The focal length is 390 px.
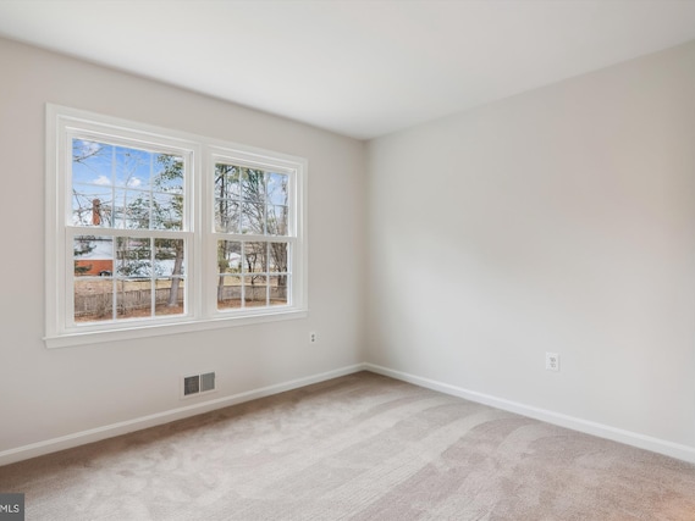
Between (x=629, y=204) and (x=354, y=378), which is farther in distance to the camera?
(x=354, y=378)

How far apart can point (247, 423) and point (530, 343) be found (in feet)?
7.39

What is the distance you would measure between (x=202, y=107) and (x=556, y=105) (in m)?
2.72

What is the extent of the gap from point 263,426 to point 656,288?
9.14 feet

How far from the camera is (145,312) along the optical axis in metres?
2.86

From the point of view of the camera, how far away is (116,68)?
8.60 ft

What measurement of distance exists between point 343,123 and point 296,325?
6.58 feet

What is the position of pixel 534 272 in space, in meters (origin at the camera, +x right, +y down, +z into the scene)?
(1.44, 0.09, 3.08)

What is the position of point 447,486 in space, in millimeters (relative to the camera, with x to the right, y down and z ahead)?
(536, 1220, 2127)

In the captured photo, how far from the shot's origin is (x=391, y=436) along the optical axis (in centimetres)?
271

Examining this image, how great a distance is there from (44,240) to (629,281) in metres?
3.79

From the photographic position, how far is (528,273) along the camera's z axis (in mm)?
3118

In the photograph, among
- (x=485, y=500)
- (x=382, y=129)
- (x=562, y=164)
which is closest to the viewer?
(x=485, y=500)

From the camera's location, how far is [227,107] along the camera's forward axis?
3232 millimetres

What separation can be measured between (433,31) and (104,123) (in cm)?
221

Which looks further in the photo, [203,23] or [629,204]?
[629,204]

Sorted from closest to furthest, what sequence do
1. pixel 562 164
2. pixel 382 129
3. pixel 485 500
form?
1. pixel 485 500
2. pixel 562 164
3. pixel 382 129

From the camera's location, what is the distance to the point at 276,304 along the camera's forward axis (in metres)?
3.70

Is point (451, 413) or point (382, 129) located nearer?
point (451, 413)

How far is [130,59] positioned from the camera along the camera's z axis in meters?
2.49

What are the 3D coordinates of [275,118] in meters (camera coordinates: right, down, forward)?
(-0.67, -1.31, 3.56)

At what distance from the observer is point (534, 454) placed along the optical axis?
2487 millimetres

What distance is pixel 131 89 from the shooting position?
271cm
